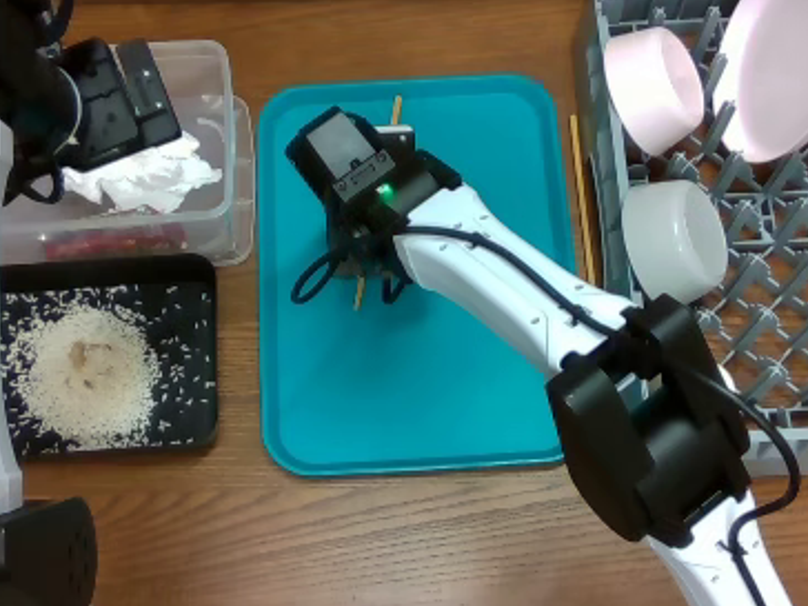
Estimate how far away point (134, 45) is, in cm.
63.8
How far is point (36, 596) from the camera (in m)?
0.447
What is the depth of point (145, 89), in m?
0.631
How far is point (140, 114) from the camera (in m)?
0.631
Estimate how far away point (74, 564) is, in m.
0.498
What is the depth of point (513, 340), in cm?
63.1
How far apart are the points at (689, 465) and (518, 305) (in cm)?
13.5
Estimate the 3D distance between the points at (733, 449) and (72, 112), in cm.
42.8
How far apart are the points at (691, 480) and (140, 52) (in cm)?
42.6
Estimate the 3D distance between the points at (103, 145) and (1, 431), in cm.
22.1
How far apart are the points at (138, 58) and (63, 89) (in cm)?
8.8
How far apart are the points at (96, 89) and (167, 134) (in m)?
0.049
